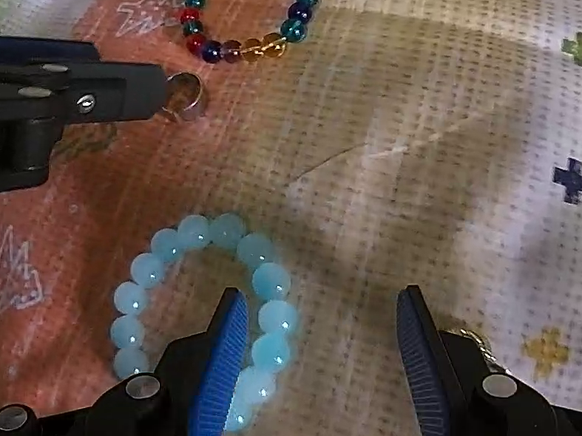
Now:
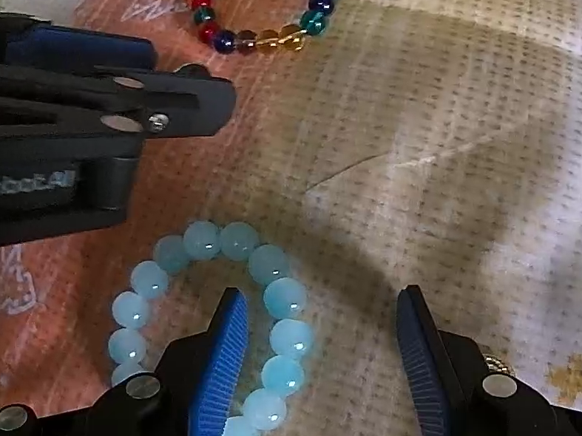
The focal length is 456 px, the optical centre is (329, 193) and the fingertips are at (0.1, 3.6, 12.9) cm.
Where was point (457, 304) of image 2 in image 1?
[431, 280]
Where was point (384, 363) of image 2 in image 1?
[364, 340]
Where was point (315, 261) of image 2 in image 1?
[298, 247]
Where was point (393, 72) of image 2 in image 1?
[365, 71]
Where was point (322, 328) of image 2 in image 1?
[305, 308]
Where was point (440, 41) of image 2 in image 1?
[410, 41]
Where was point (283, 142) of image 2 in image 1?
[267, 140]
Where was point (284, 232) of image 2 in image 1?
[269, 221]
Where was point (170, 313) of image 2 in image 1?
[166, 300]
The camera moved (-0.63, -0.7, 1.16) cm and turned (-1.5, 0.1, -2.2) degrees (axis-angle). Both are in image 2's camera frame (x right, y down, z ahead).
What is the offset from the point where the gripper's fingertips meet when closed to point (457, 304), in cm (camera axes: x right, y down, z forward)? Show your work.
In image 1: (431, 280)
Lens distortion: small
With the camera's turn undone = (431, 280) rotated by (1.5, -0.1, 2.2) degrees = (427, 271)
Disparity in y = 271 - 304 = -33 px
Pixels from centre = 271 - 193 = 78 px
Depth = (focal length · move down - pixels from centre · move ahead) / disparity = (456 · (-0.7) - 78 · 1.16) / (-33) = (-319.2 - 90.48) / (-33) = -409.68 / (-33) = 12.4 cm
Right of the camera ≈ 3.7 cm
Down from the camera ≈ 3.2 cm
Offset = (right, down, depth) - fingertips = (3.7, 3.2, 12.4) - (0.1, 3.6, 12.9) = (3.6, -0.4, -0.5) cm
Between the fingers? maybe
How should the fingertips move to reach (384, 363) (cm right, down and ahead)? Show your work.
In image 1: (364, 340)
Lens distortion: too large to triangulate
Depth ≈ 11.8 cm
Right of the camera ≈ 1.5 cm
Down from the camera ≈ 4.6 cm
Offset = (right, down, depth) - fingertips = (1.5, 4.6, 11.8) - (0.1, 3.6, 12.9) = (1.4, 1.0, -1.1) cm
Between the fingers? yes
